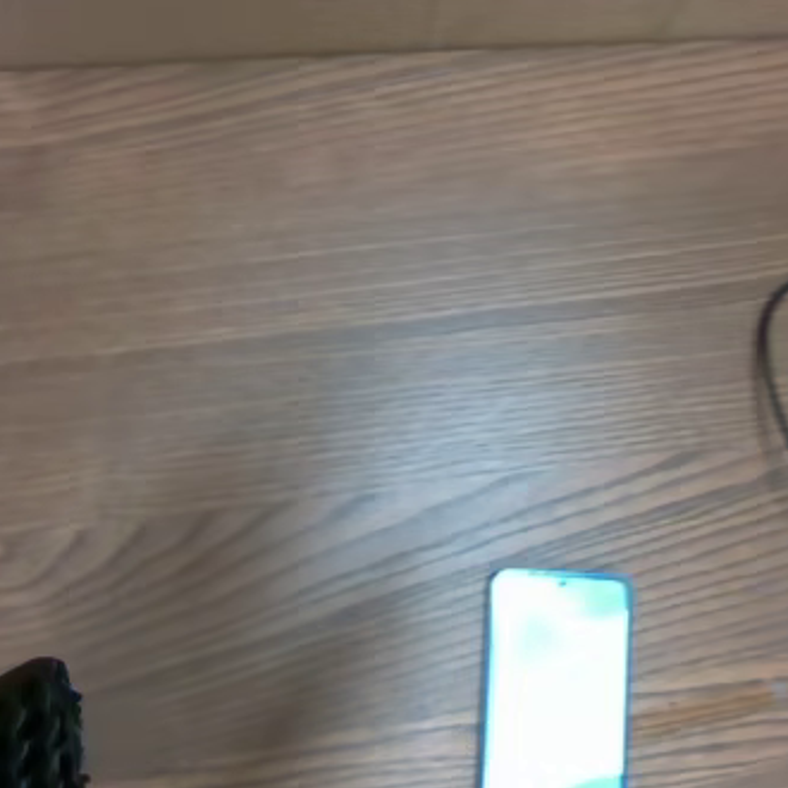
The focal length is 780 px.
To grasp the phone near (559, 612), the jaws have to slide right.
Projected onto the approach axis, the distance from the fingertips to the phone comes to 10.0 inches.
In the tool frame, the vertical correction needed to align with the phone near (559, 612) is 7.7 inches down.
